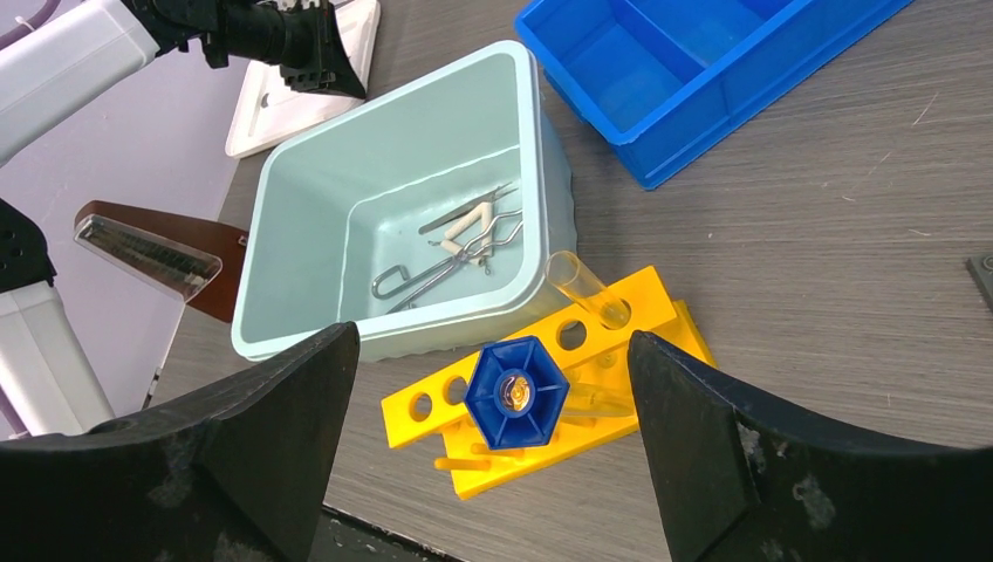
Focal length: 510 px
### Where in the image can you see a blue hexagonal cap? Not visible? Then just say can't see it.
(x=516, y=395)

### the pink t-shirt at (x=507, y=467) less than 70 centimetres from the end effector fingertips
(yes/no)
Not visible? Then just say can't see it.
can't see it

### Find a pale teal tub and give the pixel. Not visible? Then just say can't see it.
(x=292, y=223)

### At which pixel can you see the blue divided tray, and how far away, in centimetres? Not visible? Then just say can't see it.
(x=703, y=81), 35.5 centimetres

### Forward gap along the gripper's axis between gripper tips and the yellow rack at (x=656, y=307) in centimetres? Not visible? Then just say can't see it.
10.5

